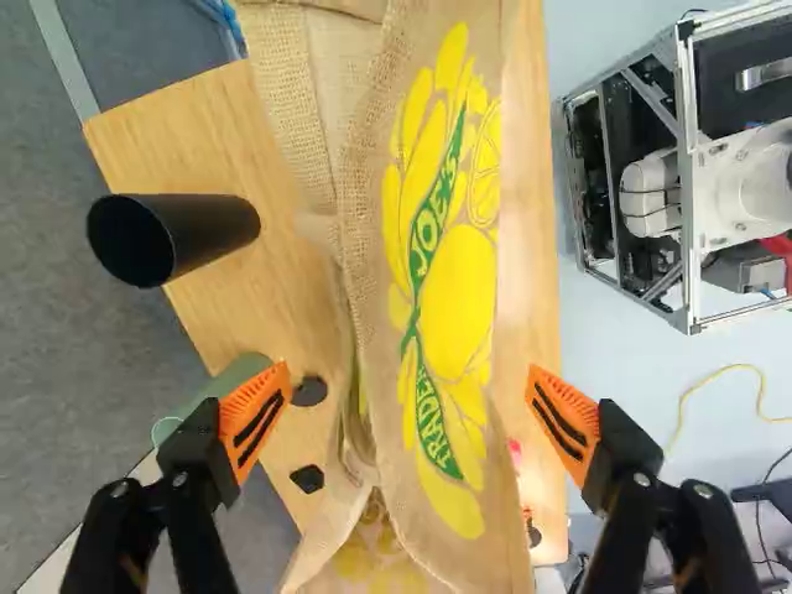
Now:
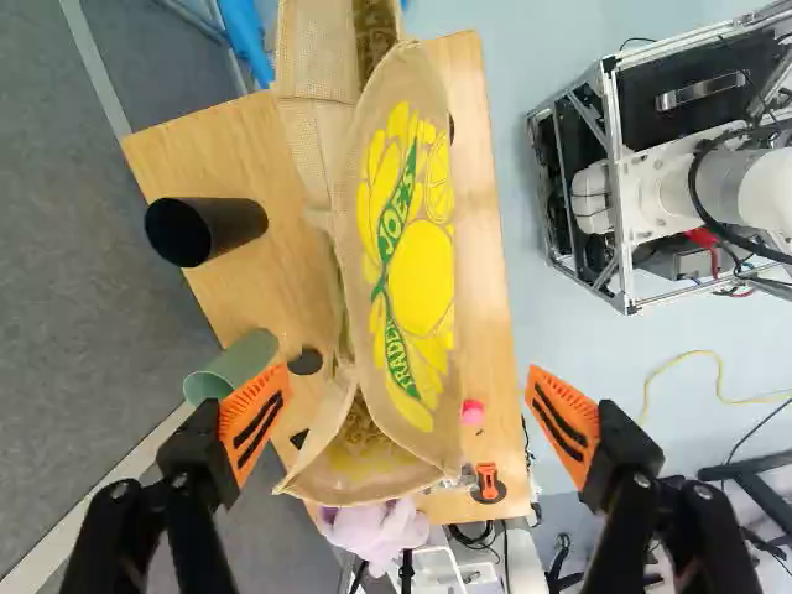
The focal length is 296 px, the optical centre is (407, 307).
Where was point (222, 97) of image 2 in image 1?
hidden
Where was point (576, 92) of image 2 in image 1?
[633, 68]
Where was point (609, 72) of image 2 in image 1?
[685, 40]
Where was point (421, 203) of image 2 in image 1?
[463, 201]
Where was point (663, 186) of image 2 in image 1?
[747, 182]
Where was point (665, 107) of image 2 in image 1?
[746, 86]
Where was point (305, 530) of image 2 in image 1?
hidden
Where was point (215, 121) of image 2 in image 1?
[193, 98]
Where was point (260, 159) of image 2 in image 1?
[249, 145]
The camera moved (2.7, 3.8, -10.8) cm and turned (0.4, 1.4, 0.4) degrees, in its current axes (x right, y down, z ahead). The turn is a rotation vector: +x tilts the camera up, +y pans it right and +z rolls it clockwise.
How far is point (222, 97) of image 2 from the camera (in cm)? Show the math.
Same point in image 1: hidden, so can't triangulate
Depth by eye: about 85.9 cm
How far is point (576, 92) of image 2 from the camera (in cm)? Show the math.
Same point in image 1: (633, 68)
Lens distortion: too large to triangulate
Depth by eye: about 65.8 cm
